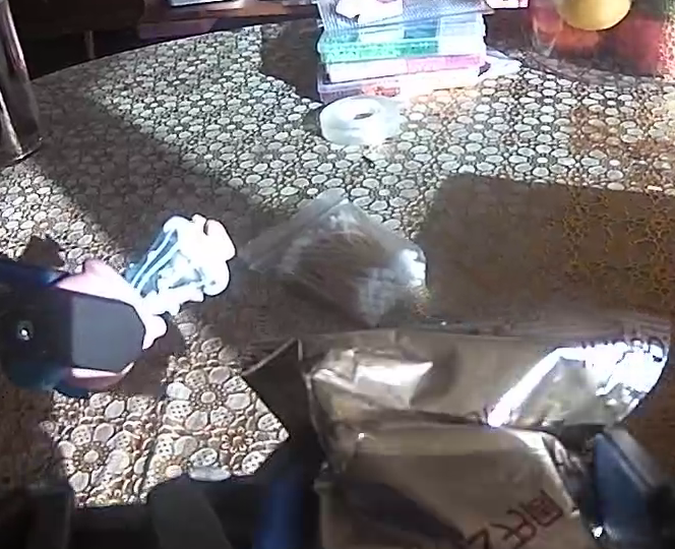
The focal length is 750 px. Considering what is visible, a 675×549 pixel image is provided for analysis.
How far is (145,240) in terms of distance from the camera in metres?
0.493

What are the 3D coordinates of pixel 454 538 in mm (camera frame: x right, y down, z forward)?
(17, 39, 107)

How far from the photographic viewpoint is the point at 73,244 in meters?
0.505

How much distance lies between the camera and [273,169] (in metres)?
0.538

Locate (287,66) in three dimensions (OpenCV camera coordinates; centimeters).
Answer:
(-5.0, -19.3, 69.1)

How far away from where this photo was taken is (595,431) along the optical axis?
4.95 inches

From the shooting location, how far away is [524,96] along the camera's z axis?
577 mm

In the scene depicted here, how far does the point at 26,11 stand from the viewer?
2.084 meters

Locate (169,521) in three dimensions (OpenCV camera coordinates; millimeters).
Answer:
(-20, 28, 84)

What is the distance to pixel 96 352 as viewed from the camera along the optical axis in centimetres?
17.8

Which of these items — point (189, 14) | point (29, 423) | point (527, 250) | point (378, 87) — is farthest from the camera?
point (189, 14)

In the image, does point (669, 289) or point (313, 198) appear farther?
point (313, 198)

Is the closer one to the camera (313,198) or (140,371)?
(140,371)

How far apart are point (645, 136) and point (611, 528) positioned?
1.500 ft

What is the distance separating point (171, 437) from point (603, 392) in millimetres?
263

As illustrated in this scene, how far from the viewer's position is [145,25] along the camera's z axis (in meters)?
2.019

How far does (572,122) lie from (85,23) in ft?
6.205

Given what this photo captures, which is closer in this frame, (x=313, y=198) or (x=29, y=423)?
(x=29, y=423)

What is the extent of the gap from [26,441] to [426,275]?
235 millimetres

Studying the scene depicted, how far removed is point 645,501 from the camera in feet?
0.318

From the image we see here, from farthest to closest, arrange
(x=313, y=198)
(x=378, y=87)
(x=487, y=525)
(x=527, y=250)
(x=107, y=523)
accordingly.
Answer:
(x=378, y=87)
(x=313, y=198)
(x=527, y=250)
(x=487, y=525)
(x=107, y=523)

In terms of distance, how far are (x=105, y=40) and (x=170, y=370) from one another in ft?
6.490
